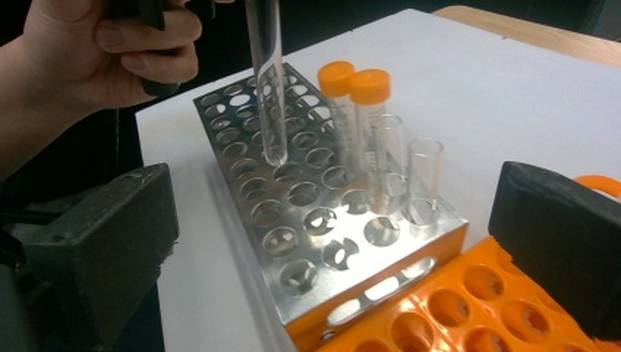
point column 169, row 201 → point column 494, row 96 length (inches) = 14.3
depth to the metal rack seen at column 306, row 220 (inches) = 6.8
point column 494, row 96 camera depth (inches) = 13.5
measured depth of point column 262, row 332 (inches) = 8.1
point column 539, row 63 distance from viewpoint (inches) = 14.7
closer to camera (point column 169, row 201 vs point column 500, row 41) = point column 169, row 201
point column 103, row 65 vs point column 340, row 273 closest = point column 340, row 273
